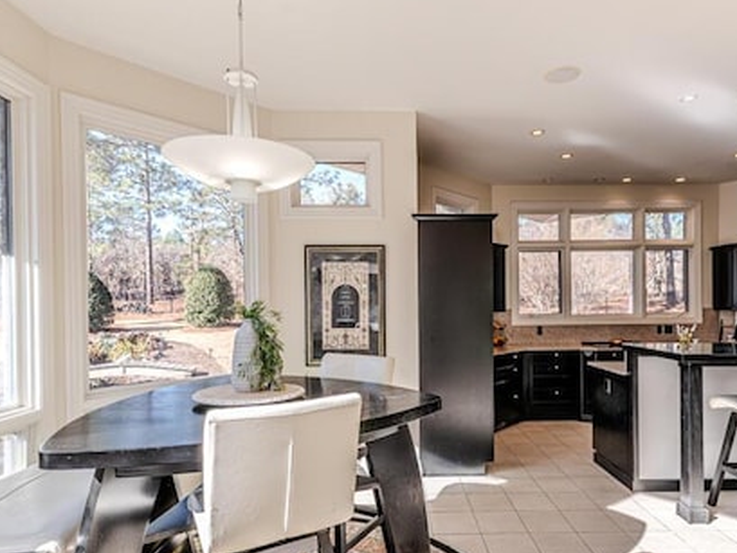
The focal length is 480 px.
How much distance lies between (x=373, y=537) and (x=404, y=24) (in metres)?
2.86

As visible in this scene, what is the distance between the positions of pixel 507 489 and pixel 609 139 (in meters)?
3.19

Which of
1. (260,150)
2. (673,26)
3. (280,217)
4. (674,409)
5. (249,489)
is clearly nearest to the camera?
(249,489)

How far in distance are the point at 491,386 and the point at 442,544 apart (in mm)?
1415

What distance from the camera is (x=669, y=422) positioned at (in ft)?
10.1

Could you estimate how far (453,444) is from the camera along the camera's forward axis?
3626 mm

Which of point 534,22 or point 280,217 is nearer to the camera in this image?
point 534,22

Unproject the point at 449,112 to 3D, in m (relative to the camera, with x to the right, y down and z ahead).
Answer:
(0.66, -1.27, 3.83)

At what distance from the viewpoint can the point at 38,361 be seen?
2659 millimetres

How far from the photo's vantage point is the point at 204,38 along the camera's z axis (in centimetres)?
289

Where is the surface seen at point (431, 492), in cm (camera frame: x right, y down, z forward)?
(46, 154, 328)

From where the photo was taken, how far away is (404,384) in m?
3.73

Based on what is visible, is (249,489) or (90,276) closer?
(249,489)

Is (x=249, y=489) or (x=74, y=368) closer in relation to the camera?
(x=249, y=489)

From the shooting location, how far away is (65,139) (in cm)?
289

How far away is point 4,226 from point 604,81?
3.66 metres

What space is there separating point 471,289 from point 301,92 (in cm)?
188

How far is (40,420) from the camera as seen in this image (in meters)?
2.64

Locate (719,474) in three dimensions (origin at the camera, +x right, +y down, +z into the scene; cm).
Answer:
(218, 123, 272)

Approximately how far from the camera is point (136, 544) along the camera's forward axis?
4.81 ft

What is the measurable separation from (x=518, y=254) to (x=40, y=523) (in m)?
5.37

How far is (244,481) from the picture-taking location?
1.22m

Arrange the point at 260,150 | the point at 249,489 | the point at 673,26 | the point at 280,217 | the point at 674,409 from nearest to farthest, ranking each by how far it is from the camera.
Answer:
1. the point at 249,489
2. the point at 260,150
3. the point at 673,26
4. the point at 674,409
5. the point at 280,217
